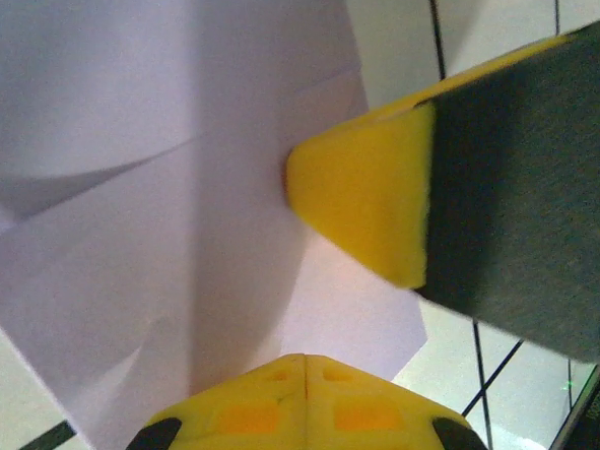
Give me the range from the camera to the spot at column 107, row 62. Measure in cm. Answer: 7.0 centimetres.
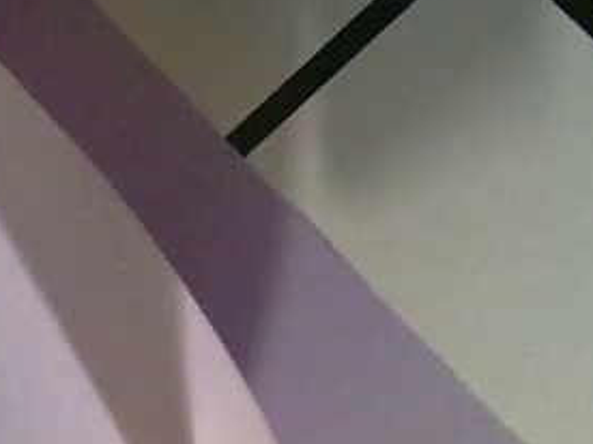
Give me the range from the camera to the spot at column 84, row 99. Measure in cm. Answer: 11.9 centimetres.
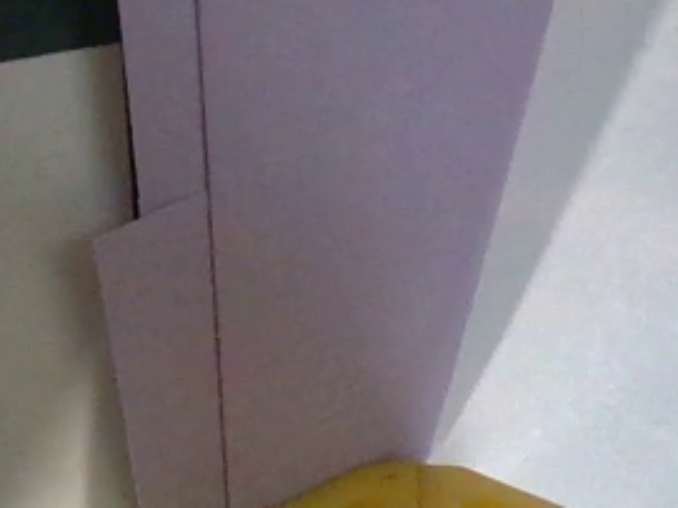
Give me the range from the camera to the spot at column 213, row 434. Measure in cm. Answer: 7.8 centimetres.
